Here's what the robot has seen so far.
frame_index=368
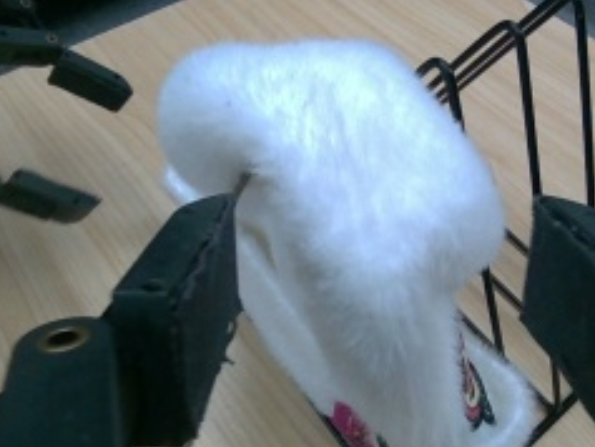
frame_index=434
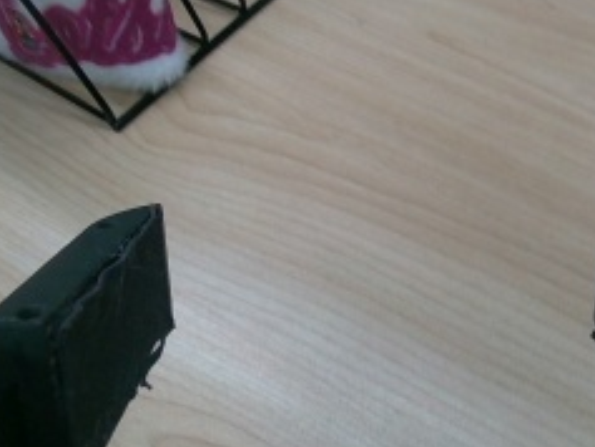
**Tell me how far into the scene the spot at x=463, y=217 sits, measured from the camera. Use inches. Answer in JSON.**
{"estimate_in": 8.5}

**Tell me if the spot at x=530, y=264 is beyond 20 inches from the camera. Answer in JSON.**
{"estimate": false}

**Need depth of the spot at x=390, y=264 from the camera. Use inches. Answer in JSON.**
{"estimate_in": 8.1}

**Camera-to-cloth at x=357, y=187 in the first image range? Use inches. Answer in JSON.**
{"estimate_in": 5.2}

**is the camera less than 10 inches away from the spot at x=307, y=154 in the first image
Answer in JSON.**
{"estimate": true}

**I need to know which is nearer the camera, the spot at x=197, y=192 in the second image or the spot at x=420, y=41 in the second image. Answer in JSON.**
{"estimate": "spot at x=197, y=192 in the second image"}

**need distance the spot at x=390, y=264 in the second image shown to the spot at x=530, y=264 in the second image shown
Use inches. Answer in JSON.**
{"estimate_in": 2.1}

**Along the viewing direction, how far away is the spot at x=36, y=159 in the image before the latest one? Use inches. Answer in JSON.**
{"estimate_in": 15.3}

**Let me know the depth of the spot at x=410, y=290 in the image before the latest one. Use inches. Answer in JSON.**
{"estimate_in": 5.0}

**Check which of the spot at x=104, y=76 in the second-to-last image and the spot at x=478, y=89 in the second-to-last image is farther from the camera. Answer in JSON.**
{"estimate": "spot at x=478, y=89 in the second-to-last image"}

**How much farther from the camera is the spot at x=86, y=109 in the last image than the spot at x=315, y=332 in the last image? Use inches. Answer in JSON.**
{"estimate_in": 2.3}

